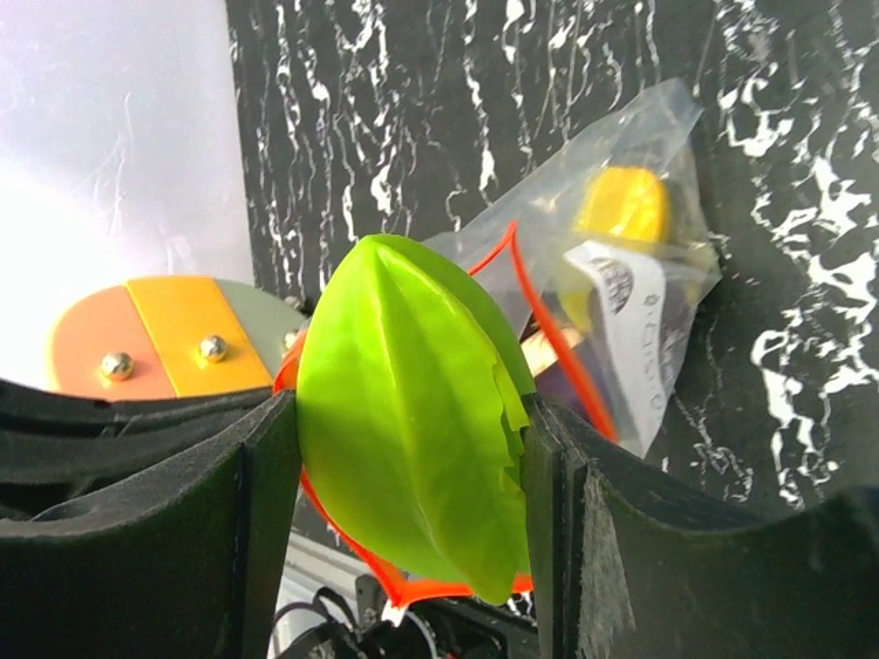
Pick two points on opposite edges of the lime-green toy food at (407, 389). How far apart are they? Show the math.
Physical size ≈ 7.8 cm
Endpoints: (404, 571), (411, 239)
Size in the image = √((411 − 404)² + (571 − 239)²) = 332 px
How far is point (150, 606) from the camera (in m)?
0.07
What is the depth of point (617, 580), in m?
0.07
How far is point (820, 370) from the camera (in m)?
0.30
